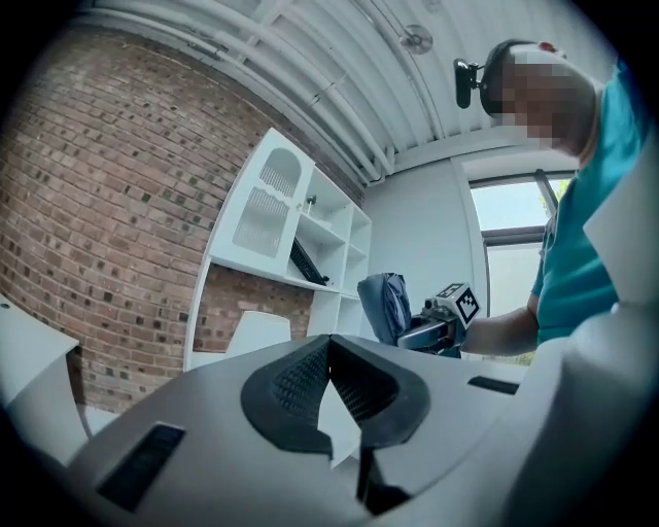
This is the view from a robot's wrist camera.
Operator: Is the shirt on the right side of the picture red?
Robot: No, the shirt is teal.
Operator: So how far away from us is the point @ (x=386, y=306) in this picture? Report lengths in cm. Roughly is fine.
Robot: 23 cm.
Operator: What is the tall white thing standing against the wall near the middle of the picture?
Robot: A shelving cabinet
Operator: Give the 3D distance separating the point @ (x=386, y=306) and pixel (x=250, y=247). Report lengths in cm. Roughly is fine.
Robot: 50 cm.
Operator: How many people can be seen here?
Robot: One
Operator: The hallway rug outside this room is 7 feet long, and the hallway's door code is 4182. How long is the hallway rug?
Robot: 7 feet
